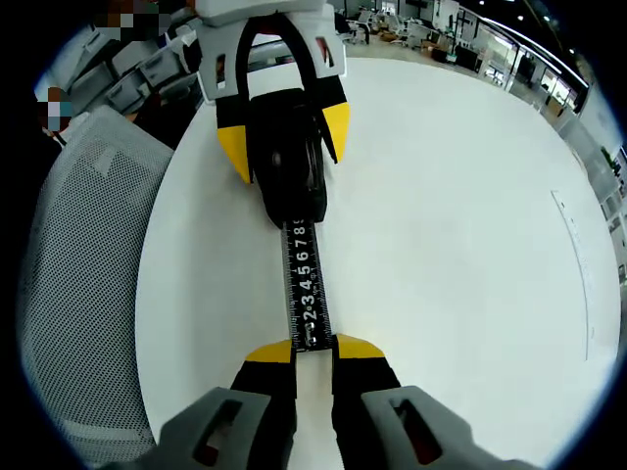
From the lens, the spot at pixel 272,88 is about 10.9 inches away.
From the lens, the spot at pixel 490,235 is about 5.7 inches away.
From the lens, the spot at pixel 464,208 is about 6.2 inches away.
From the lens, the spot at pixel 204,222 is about 6.8 inches away.
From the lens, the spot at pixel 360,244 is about 6.0 inches away.
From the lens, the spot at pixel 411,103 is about 9.2 inches away.
